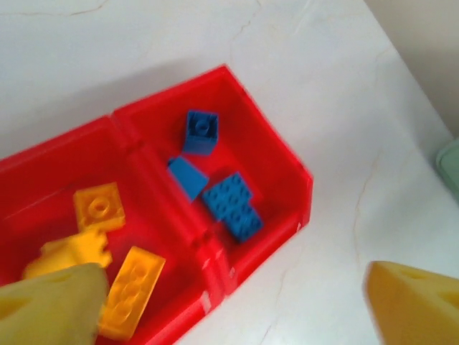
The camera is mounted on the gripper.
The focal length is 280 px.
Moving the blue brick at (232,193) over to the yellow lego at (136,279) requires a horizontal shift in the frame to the left.
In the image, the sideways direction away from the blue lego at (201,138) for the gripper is right.
